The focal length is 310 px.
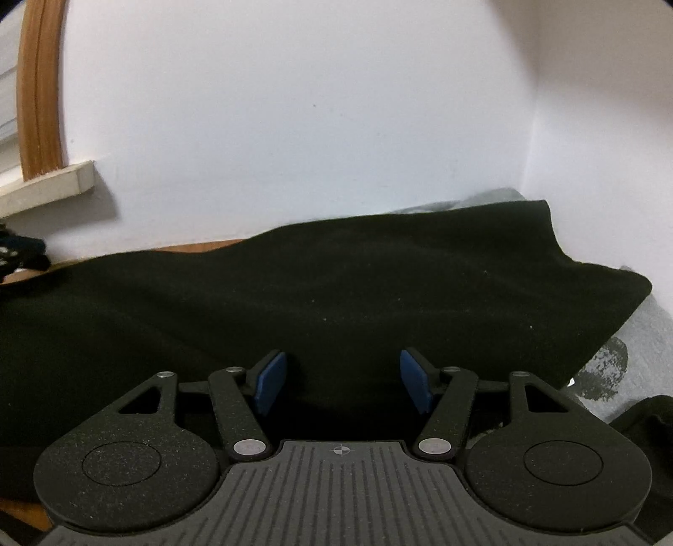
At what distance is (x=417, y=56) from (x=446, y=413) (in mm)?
313

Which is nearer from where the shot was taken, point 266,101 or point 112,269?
point 112,269

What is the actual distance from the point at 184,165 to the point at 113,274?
0.117 meters

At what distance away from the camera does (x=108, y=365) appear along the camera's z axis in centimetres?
11.7

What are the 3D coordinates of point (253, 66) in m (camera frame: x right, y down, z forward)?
(-0.077, -0.185, 0.212)

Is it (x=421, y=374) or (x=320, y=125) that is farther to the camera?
(x=320, y=125)

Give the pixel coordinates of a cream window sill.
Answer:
(50, 185)

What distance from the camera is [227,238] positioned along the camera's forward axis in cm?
28.4

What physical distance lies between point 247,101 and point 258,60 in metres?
0.040

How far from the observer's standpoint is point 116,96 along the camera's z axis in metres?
0.181

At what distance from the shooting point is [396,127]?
0.913 feet

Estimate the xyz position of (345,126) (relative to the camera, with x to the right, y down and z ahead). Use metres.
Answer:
(0.001, -0.146, 0.265)

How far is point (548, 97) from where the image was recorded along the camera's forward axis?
0.955 ft

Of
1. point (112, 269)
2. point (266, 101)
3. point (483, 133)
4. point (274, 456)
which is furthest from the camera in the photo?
point (483, 133)

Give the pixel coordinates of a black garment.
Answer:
(336,286)

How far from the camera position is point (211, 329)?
0.141 m

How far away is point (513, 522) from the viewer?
33 mm

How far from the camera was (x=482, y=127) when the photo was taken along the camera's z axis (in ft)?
0.992

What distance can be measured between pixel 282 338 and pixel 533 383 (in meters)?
0.103
